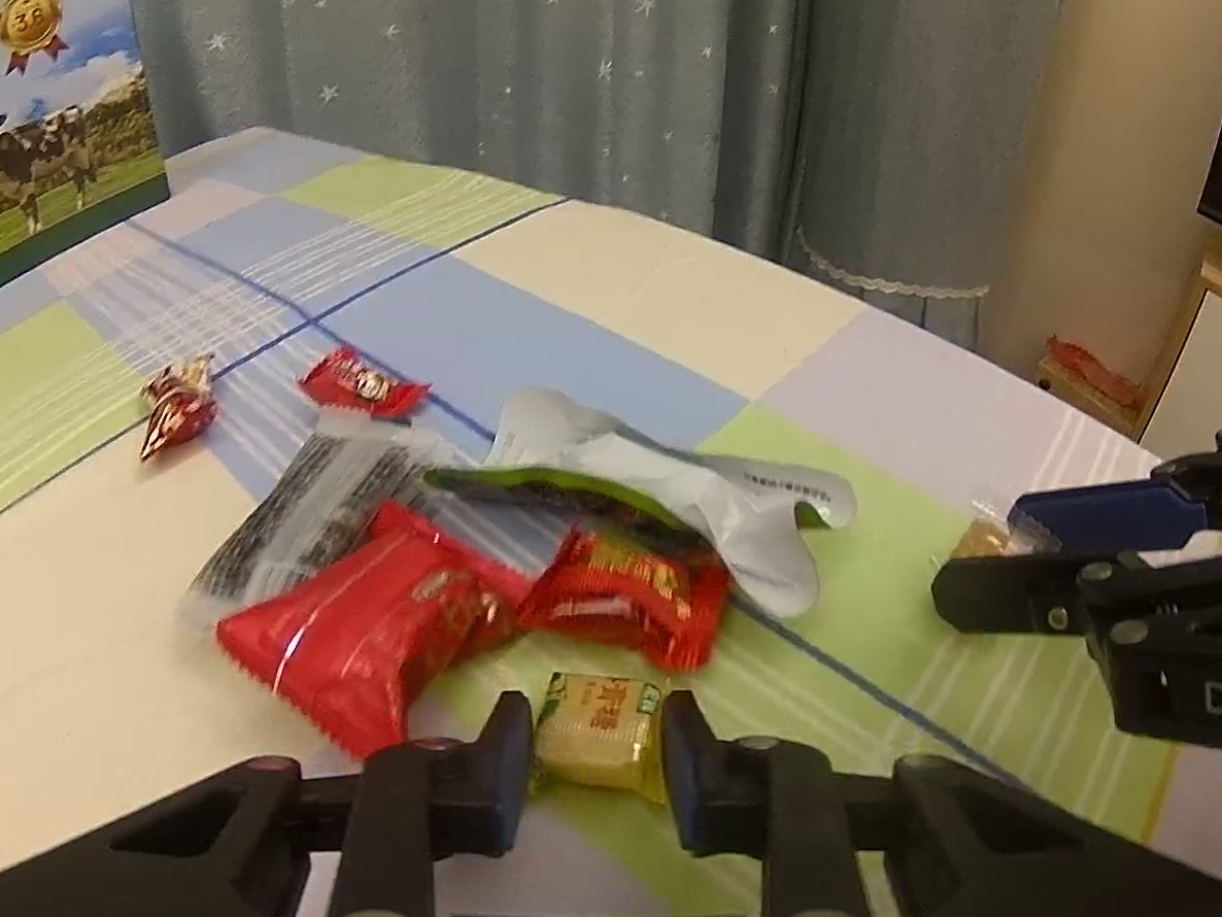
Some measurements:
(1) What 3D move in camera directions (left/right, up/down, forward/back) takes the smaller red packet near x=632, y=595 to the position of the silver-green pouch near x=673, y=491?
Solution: 1.1 centimeters right; 2.5 centimeters up; 1.4 centimeters forward
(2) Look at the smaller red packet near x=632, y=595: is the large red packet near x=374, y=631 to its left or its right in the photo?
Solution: left
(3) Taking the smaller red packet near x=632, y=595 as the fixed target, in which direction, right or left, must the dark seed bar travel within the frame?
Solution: right
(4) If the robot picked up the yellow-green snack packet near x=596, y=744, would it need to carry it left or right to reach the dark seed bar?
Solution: left
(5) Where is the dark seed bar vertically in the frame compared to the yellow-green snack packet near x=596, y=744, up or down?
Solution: up
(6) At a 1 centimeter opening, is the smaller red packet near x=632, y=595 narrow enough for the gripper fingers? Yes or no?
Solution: no
